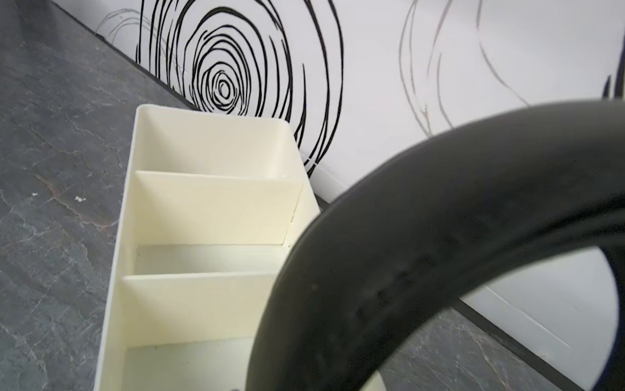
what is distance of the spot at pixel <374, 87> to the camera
35.4 cm

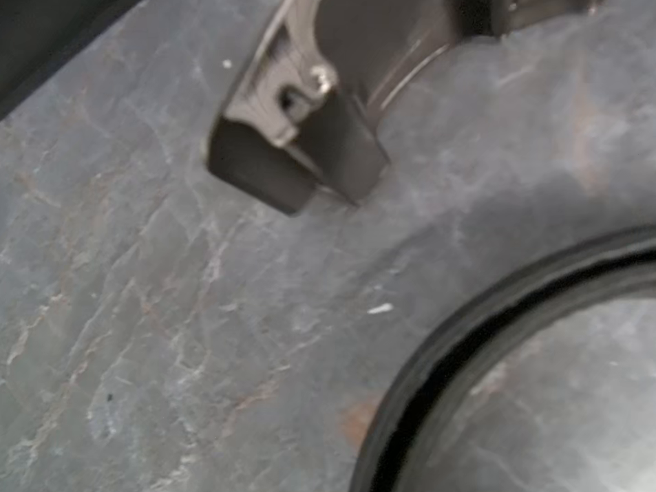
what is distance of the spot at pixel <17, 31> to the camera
13.7 cm

